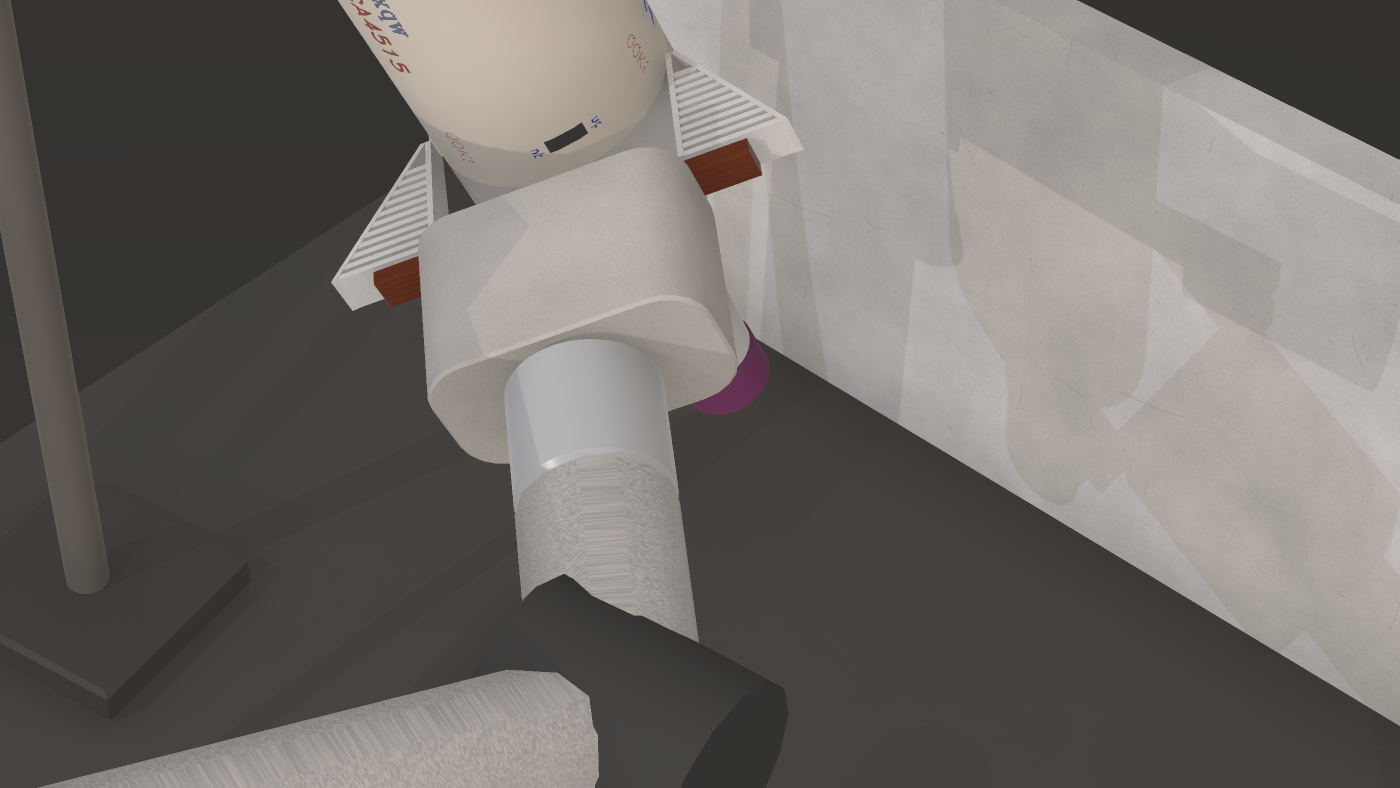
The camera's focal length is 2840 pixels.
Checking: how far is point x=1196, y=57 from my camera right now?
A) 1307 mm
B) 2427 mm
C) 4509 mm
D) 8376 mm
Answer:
B)
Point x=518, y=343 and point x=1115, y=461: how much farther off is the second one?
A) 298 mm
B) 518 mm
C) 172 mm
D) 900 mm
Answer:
A)
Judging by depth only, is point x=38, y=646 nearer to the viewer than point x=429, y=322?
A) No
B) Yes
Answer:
A)
